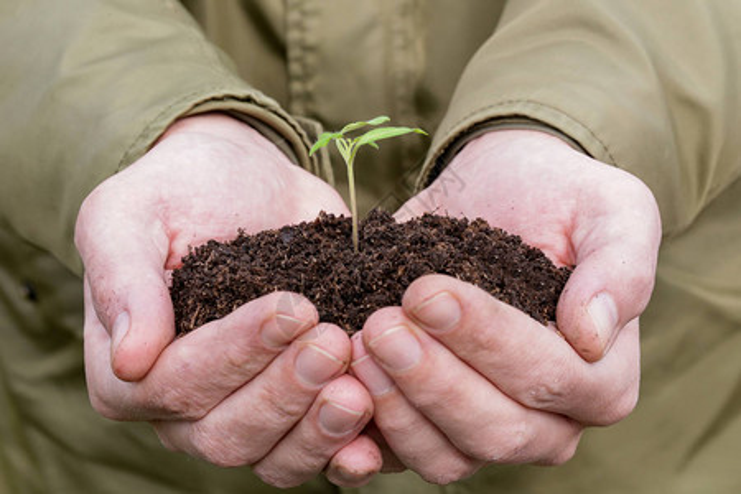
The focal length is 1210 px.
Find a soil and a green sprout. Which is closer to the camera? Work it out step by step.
Soil: pixel (363, 270), depth ~ 41.3 cm
Green sprout: pixel (353, 149), depth ~ 45.4 cm
Depths: 41.3 < 45.4
Answer: soil
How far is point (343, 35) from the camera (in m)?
0.524
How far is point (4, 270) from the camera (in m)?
0.552
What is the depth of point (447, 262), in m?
0.412
